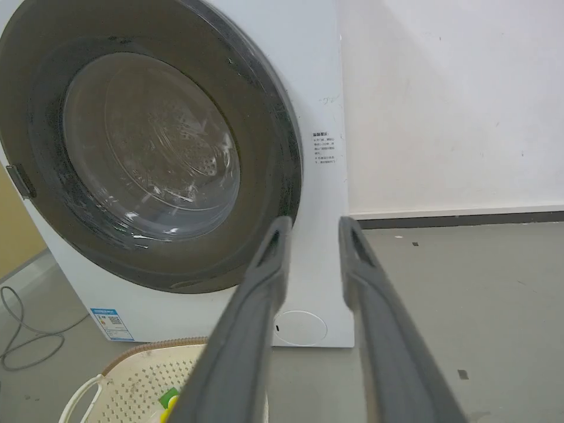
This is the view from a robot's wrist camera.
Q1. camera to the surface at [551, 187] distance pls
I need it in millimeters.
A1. 845

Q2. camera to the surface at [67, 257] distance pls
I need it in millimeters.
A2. 623

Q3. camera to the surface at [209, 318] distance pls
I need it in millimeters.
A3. 631

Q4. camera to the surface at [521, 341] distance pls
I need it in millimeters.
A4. 569

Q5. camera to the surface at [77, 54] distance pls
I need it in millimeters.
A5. 418

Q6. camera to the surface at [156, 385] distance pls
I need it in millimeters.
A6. 578

